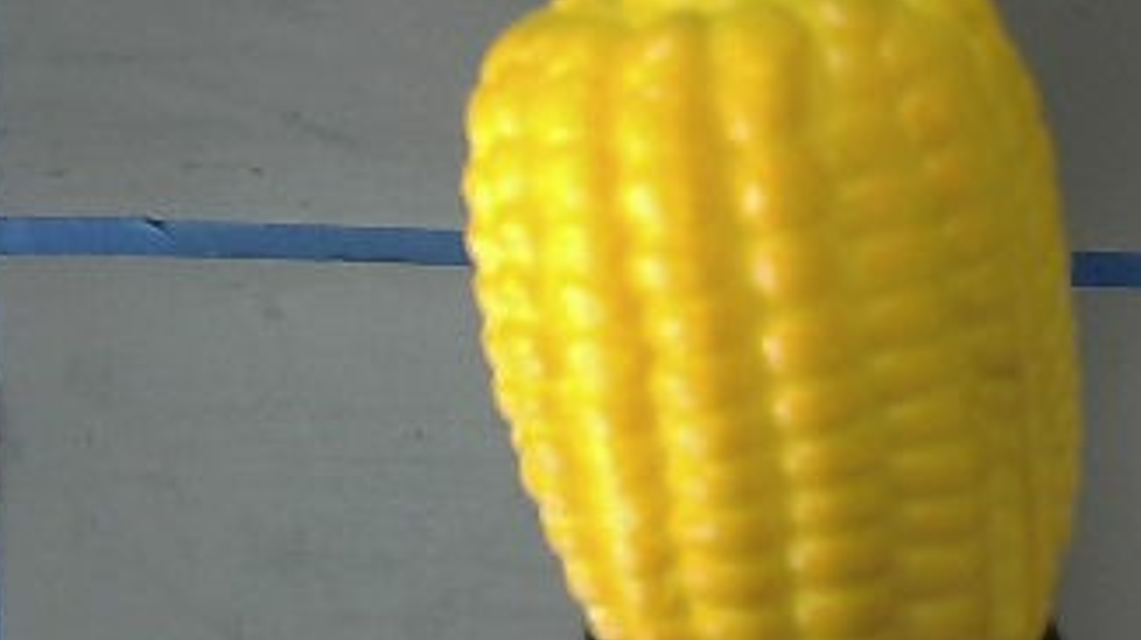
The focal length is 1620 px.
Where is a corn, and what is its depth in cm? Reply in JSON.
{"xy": [768, 250], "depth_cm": 12.3}
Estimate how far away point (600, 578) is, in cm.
13.7
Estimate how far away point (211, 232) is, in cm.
43.9
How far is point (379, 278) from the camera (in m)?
0.44
